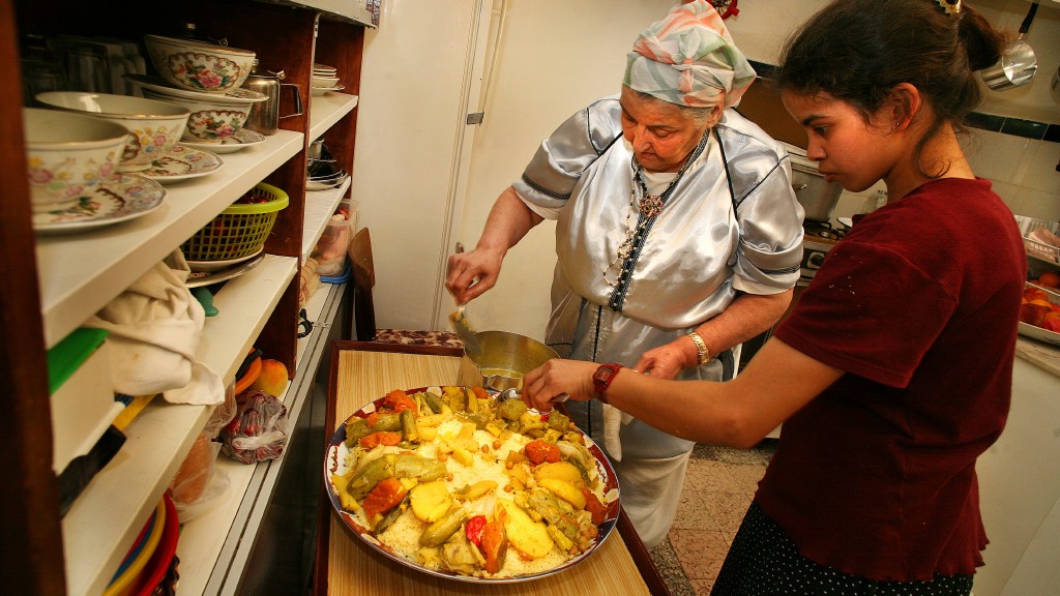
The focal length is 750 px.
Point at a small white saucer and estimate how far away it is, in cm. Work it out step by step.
Pixel: (104, 206)
Opposite edges: (33, 228), (162, 186)
Size in pixels = √((162 - 33)² + (228 - 186)²) = 136 px
Physical size ≈ 13.4 cm
Depth = focal length · physical size / size in pixels = 750 · 13.4 / 136 = 73.9 cm
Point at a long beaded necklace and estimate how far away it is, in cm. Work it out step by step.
Pixel: (646, 212)
Opposite edges: (612, 305), (707, 129)
Size in pixels = √((707 - 612)² + (305 - 129)²) = 200 px
Physical size ≈ 44.0 cm
Depth = focal length · physical size / size in pixels = 750 · 44.0 / 200 = 165.0 cm
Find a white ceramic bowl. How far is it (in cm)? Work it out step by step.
Pixel: (134, 118)
Opposite edges: (38, 93), (179, 139)
Size in pixels = √((179 - 38)² + (139 - 93)²) = 148 px
Physical size ≈ 18.1 cm
Depth = focal length · physical size / size in pixels = 750 · 18.1 / 148 = 91.7 cm
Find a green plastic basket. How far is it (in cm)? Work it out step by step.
Pixel: (237, 227)
Opposite edges: (188, 260), (286, 194)
Size in pixels = √((286 - 188)² + (260 - 194)²) = 118 px
Physical size ≈ 19.8 cm
Depth = focal length · physical size / size in pixels = 750 · 19.8 / 118 = 125.8 cm
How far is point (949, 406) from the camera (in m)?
1.111
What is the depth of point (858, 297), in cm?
101.4
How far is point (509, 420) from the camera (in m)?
1.559
